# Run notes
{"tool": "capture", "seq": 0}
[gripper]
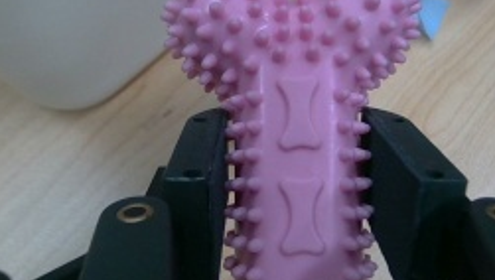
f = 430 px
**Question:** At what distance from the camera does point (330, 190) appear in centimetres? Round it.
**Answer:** 7 centimetres

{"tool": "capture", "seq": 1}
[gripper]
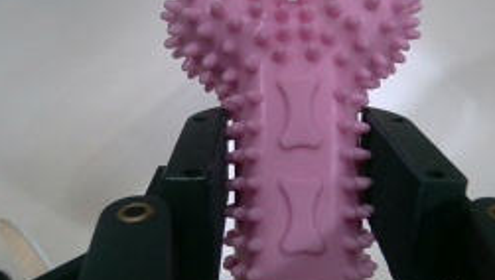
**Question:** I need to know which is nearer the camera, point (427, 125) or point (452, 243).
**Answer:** Point (452, 243)

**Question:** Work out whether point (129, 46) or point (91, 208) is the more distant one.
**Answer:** Point (91, 208)

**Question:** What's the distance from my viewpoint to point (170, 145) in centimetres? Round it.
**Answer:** 28 centimetres

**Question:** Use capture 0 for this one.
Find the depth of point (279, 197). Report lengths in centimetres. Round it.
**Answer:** 7 centimetres

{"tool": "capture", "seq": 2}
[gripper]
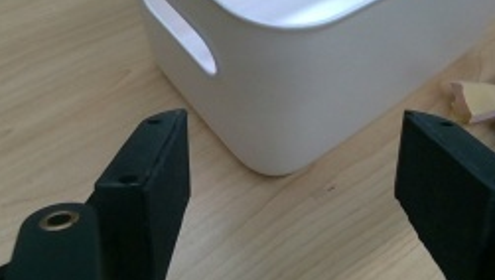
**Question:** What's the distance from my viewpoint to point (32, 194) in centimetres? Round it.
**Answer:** 29 centimetres

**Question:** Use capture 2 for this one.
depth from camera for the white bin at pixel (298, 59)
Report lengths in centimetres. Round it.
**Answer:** 18 centimetres

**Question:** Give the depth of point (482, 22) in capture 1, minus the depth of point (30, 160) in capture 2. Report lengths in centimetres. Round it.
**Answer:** -6 centimetres

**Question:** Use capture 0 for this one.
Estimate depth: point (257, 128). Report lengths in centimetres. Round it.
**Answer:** 8 centimetres

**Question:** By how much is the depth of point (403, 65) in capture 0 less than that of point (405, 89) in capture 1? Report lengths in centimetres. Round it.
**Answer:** 5 centimetres

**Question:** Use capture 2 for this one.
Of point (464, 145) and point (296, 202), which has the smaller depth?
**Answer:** Point (464, 145)

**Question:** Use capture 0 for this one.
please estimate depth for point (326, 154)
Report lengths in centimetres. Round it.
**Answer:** 8 centimetres

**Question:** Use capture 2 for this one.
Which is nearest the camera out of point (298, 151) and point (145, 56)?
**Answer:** Point (298, 151)

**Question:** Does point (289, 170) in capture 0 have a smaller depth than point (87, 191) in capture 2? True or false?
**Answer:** True

